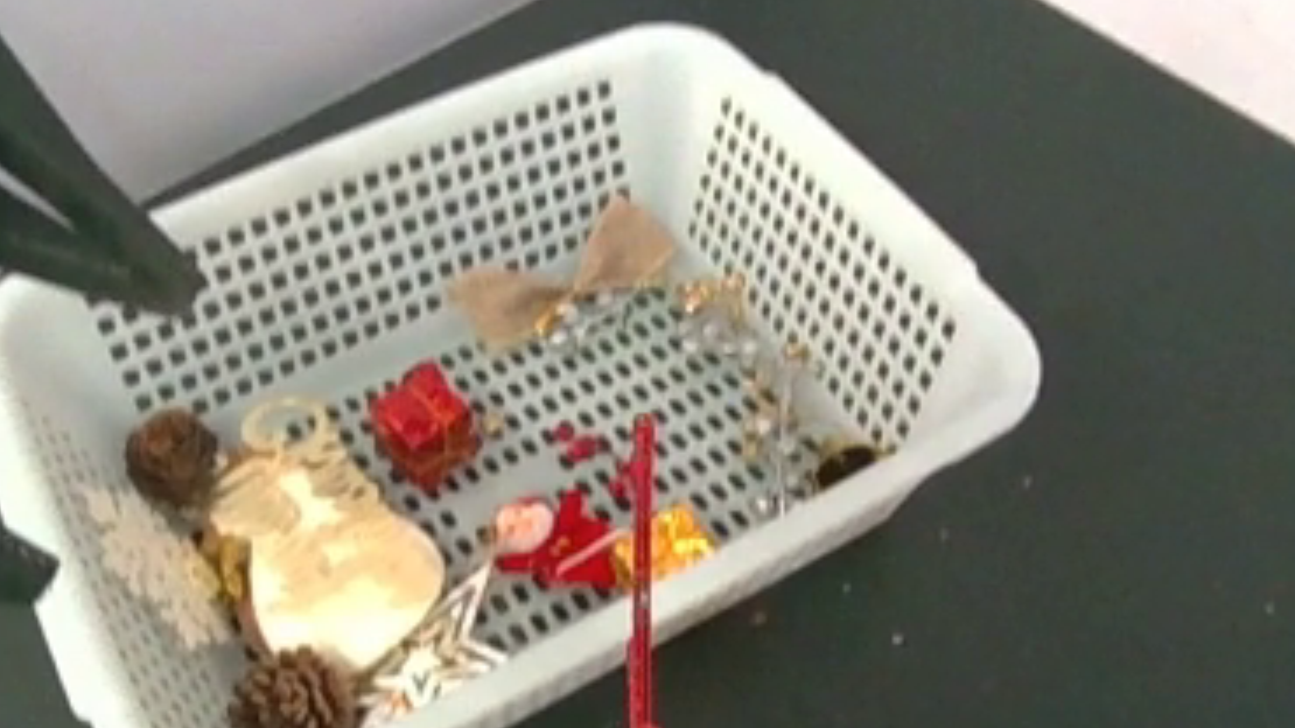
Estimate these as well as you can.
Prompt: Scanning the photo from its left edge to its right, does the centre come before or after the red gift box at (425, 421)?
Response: after

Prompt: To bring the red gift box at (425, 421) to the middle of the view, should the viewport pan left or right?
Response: left

